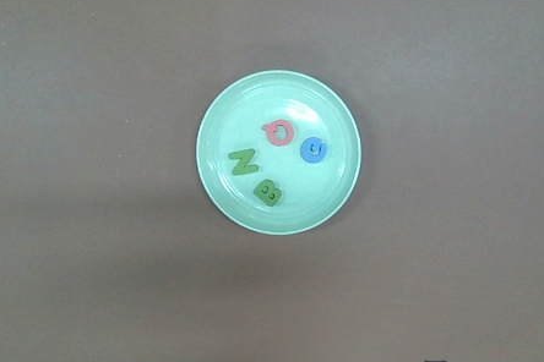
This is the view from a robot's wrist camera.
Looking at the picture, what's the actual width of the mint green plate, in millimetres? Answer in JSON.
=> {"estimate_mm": 199}
